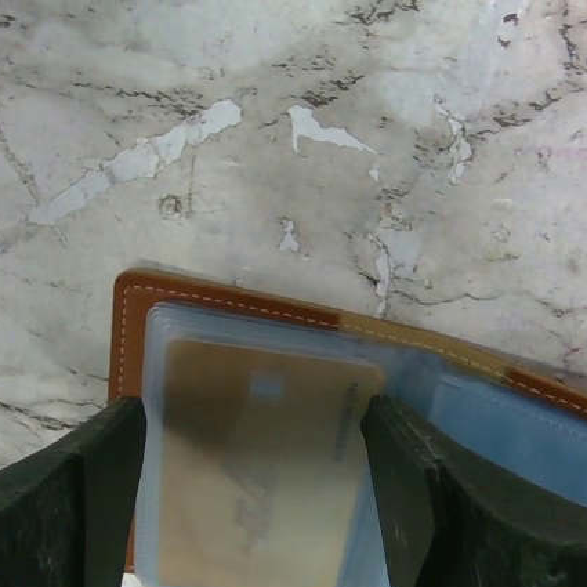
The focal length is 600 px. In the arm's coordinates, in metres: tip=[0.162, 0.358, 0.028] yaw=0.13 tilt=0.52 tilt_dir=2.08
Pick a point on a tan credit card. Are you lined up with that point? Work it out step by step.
Tan credit card: at (254, 470)
Spot straight below the gripper: (261, 400)
Offset right in the image ≈ -0.003 m
Offset up in the image ≈ -0.022 m
Image right, in the arm's axes = (cos(yaw), sin(yaw)) = (cos(0.13), sin(0.13)) = (0.992, 0.130)
Image up, in the arm's axes = (-sin(yaw), cos(yaw)) = (-0.130, 0.992)
Move = offset right × image right + offset up × image up = -0.003 × (0.992, 0.130) + (-0.022) × (-0.130, 0.992) = (0.000, -0.022) m
Target = tip + move = (0.162, 0.358) + (0.000, -0.022) = (0.162, 0.336) m
Length of the move = √(0.000² + (-0.022)²) = 0.022 m
Lined up (within 0.02 m)? 0.022 ≥ 0.02, so no
